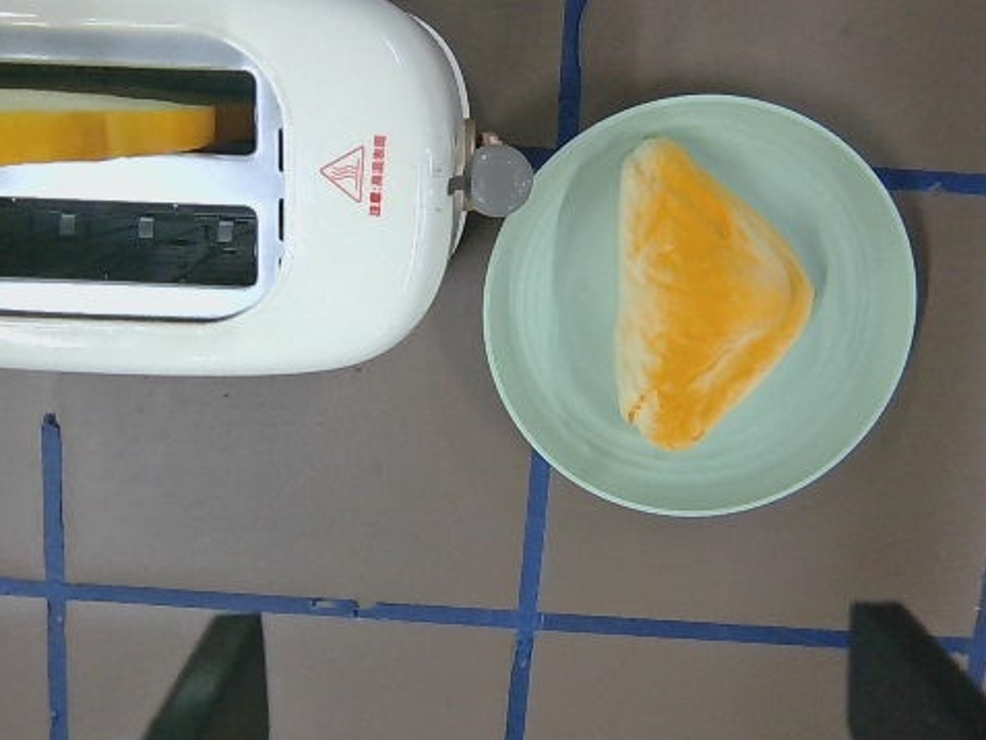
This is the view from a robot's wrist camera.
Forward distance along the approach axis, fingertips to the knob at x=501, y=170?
170 mm
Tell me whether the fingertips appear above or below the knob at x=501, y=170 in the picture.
below
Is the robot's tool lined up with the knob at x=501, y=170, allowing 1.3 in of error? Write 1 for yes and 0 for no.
0
